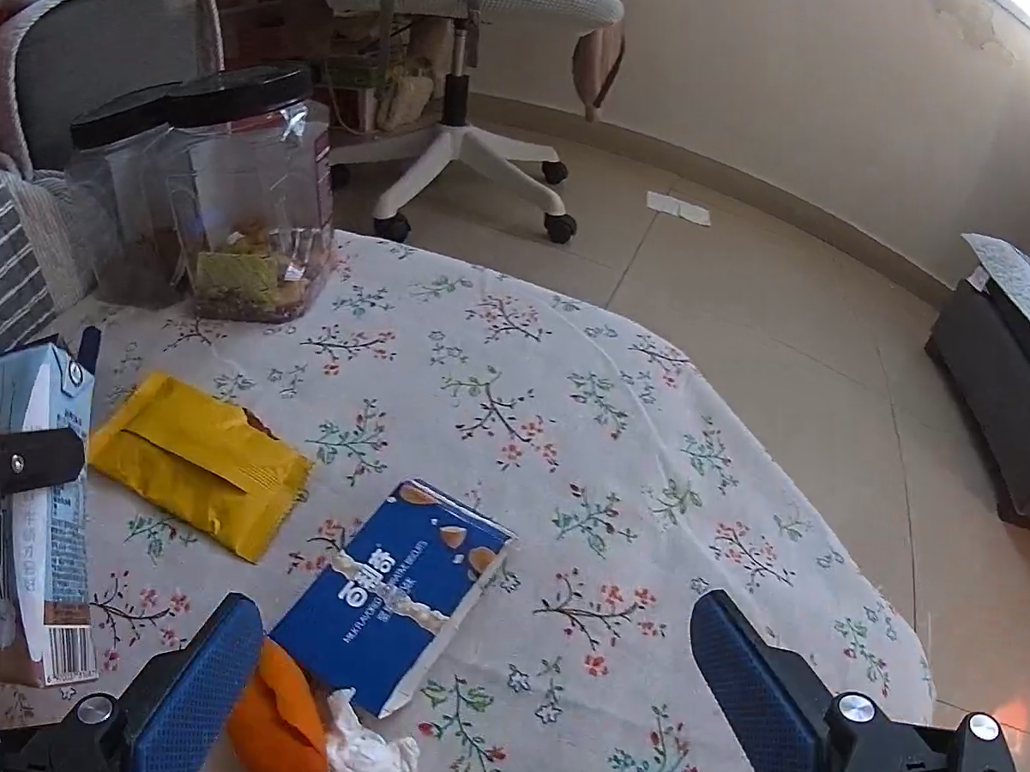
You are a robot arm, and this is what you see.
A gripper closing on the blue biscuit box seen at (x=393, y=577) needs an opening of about 5.8 cm.
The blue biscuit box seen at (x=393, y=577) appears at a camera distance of 20.9 cm.
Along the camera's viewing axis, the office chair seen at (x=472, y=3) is 55.6 cm out.
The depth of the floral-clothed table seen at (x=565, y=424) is 29.6 cm.
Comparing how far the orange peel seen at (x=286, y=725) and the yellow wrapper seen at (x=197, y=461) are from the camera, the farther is the yellow wrapper.
